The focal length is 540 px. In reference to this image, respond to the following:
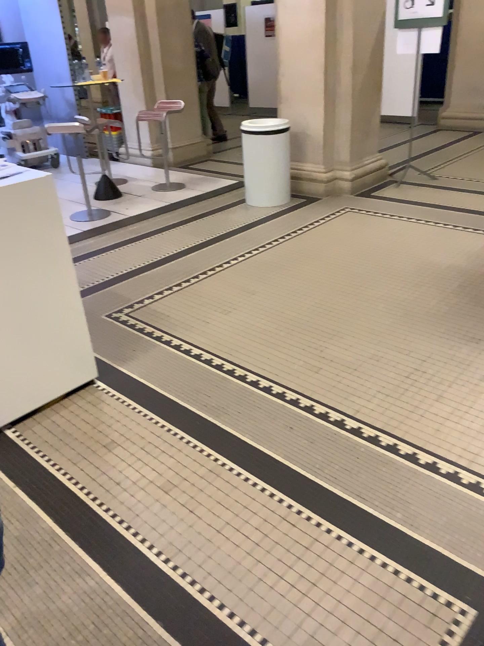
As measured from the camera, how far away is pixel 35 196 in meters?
2.11

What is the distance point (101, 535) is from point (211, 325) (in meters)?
1.47

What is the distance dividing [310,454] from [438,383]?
29.7 inches

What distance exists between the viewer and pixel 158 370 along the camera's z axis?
8.81 feet

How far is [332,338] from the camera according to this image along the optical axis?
286 centimetres

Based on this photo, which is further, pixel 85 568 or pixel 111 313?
pixel 111 313

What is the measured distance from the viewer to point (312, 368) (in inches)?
103

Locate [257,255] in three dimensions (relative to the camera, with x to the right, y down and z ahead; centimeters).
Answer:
(11, -49, 402)

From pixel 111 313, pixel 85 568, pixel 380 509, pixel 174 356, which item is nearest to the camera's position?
pixel 85 568

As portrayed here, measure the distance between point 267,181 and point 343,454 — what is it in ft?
11.1

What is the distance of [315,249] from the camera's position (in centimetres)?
403

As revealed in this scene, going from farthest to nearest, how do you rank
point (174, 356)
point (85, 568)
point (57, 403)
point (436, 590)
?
point (174, 356), point (57, 403), point (85, 568), point (436, 590)

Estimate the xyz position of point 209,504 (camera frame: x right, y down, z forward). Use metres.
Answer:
(-0.12, 0.64, 1.89)

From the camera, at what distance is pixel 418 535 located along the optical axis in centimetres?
172

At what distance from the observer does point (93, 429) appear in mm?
2301

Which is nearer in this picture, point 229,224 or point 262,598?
point 262,598

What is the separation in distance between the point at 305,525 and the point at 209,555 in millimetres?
331

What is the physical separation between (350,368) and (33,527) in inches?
60.2

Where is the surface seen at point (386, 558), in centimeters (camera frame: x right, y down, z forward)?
(44, 73, 165)

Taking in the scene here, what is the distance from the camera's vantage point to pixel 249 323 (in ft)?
10.0

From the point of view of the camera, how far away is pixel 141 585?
1.61m

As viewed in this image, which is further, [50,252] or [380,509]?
[50,252]

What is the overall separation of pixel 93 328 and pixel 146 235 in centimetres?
167
